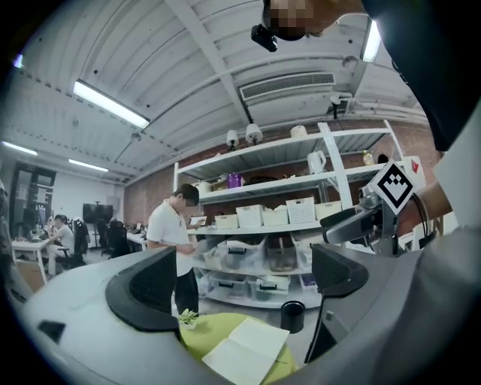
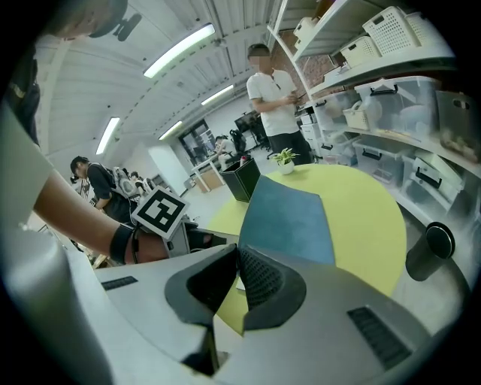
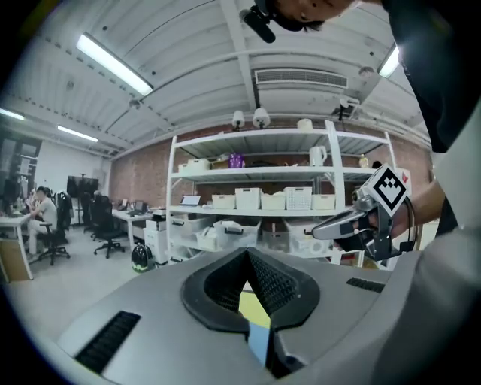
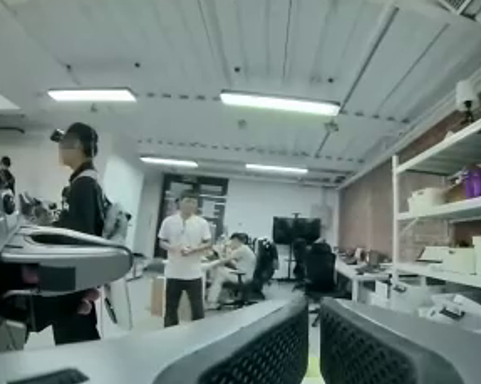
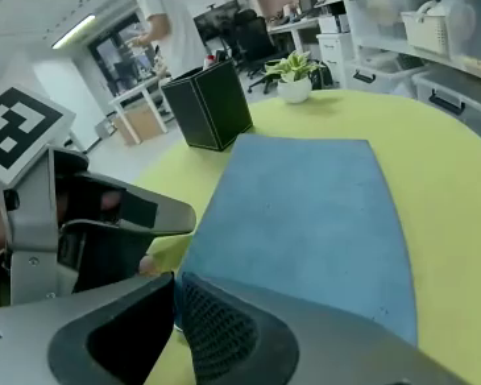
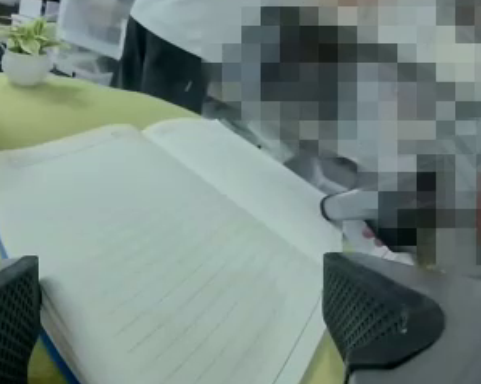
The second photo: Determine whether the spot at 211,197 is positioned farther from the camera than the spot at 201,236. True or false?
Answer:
true
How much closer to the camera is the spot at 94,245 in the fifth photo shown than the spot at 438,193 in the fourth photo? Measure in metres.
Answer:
1.29 meters
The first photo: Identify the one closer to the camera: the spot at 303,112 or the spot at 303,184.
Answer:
the spot at 303,184
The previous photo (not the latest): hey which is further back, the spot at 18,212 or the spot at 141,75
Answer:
the spot at 141,75
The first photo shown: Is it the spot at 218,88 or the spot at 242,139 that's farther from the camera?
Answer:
the spot at 242,139
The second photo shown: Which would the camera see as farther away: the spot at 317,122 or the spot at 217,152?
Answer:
the spot at 217,152
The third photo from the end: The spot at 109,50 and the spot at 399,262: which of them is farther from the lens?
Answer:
the spot at 109,50
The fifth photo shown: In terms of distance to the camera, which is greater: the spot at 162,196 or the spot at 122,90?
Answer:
the spot at 122,90
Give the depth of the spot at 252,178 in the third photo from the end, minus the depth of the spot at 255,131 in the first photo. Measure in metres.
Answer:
5.16 meters
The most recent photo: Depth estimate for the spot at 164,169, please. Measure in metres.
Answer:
0.19 meters
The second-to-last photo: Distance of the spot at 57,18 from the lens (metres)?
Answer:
2.05 meters
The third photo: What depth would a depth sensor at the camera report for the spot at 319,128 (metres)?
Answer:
1.62 meters
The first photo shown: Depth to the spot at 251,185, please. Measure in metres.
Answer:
1.14 meters
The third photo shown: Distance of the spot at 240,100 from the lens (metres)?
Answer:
1.74 meters
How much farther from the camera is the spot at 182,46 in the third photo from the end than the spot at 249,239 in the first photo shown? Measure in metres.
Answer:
0.98 meters
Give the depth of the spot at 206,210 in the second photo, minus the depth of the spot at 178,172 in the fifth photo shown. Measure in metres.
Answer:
1.96 meters
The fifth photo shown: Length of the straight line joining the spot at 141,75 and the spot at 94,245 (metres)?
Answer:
3.84 meters
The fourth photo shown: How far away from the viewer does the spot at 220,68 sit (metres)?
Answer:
2.69 meters
